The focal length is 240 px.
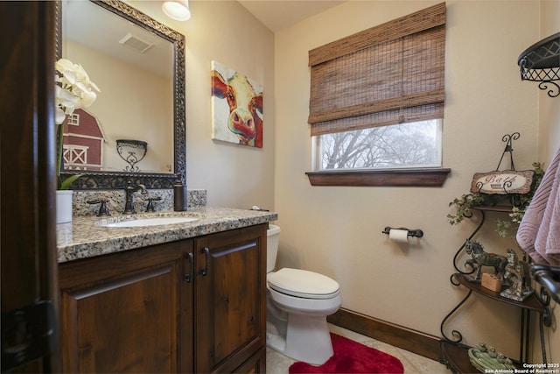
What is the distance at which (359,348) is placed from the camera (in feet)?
5.21

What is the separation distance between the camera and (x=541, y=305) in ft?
3.55

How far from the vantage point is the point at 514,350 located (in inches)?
51.7

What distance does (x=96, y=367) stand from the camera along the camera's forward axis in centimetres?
66

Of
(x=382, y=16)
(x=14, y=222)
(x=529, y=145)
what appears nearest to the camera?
(x=14, y=222)

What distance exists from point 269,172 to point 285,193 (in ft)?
0.80

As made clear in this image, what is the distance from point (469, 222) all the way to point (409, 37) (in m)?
1.26

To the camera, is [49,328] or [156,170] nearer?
[49,328]

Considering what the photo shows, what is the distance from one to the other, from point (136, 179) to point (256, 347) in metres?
1.09

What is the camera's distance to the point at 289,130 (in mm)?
2143

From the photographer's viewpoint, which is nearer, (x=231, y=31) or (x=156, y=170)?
(x=156, y=170)

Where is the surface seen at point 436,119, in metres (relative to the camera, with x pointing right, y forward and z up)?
(1.01, 1.51, 0.43)

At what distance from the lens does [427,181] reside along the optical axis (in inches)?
59.7

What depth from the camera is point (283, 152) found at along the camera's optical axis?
219cm

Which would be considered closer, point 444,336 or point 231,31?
point 444,336

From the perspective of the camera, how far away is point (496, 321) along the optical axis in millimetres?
1355

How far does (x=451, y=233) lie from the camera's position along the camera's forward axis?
1.47 metres

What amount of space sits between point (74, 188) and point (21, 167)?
103 centimetres

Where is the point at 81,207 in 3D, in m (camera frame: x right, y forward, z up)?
(-0.91, 1.08, -0.09)

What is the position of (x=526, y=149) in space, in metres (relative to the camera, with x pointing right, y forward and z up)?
(1.33, 1.27, 0.20)

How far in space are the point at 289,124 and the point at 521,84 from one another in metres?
1.50

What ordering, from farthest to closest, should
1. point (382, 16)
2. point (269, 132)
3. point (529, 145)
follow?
1. point (269, 132)
2. point (382, 16)
3. point (529, 145)

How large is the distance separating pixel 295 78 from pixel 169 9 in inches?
43.1
